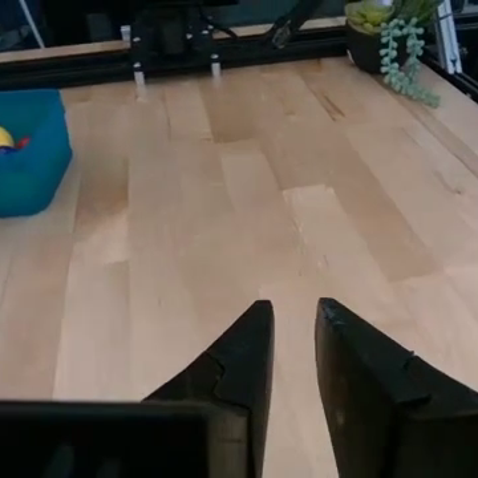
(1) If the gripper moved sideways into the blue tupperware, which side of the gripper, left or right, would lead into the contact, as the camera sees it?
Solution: left
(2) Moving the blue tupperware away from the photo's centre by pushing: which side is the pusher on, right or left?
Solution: right
